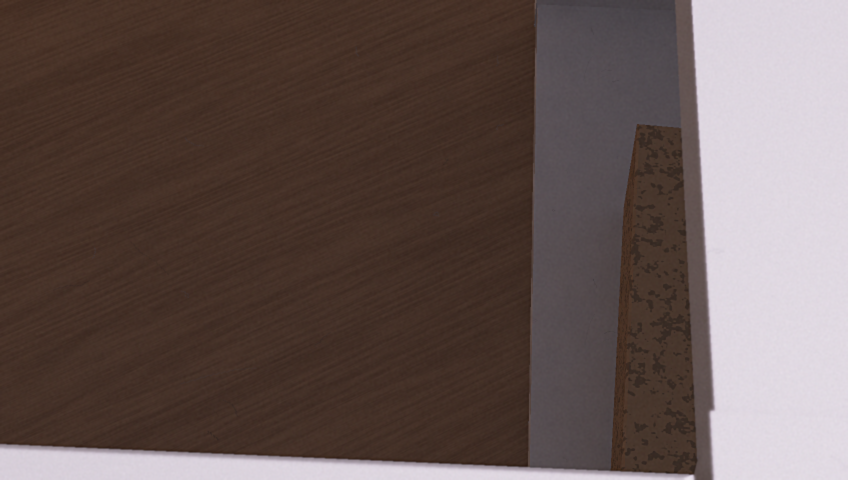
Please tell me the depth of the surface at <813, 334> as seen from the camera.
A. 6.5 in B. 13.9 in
A.

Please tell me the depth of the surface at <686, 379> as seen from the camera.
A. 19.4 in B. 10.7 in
A.

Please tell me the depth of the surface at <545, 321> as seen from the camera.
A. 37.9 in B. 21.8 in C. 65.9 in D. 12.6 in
B.

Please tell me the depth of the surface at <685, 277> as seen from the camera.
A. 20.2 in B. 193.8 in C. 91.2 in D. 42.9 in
A.

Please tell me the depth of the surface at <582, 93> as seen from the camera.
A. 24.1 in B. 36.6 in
A.

